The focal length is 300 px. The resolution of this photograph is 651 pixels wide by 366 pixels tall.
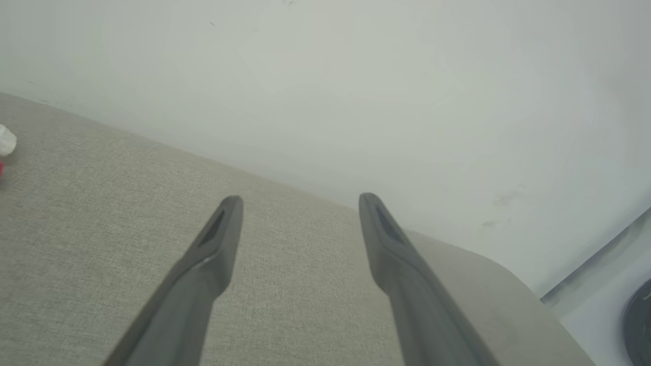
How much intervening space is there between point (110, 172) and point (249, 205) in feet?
0.53

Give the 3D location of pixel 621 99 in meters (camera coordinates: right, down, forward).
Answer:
(0.741, -0.210, 0.721)

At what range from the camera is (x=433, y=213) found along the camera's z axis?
31.72 inches

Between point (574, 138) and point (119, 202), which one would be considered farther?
point (574, 138)

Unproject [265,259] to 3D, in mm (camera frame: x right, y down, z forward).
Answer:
(-64, 82, 309)

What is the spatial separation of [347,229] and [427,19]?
430mm

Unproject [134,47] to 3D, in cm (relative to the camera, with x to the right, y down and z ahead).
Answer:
(-34.0, -24.2, 49.8)

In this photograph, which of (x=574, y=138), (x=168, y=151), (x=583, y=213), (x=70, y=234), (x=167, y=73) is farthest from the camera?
(x=583, y=213)

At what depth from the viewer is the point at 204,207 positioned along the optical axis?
335 mm

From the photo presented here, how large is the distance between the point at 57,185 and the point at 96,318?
0.15 meters

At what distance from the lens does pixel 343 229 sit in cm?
44.8

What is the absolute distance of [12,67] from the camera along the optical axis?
476 millimetres

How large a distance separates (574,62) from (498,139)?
8.96 inches

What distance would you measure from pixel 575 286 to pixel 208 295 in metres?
1.44

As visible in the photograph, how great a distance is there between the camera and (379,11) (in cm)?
53.8

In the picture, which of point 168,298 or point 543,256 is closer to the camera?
point 168,298

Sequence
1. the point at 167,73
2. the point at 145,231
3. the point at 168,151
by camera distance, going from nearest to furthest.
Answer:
the point at 145,231 < the point at 168,151 < the point at 167,73

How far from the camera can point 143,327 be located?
5.9cm

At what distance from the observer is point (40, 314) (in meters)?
0.17

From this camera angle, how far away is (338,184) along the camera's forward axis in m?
0.71

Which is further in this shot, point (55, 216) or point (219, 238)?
point (55, 216)

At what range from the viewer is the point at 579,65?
0.66m

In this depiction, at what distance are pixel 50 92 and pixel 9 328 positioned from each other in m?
0.54
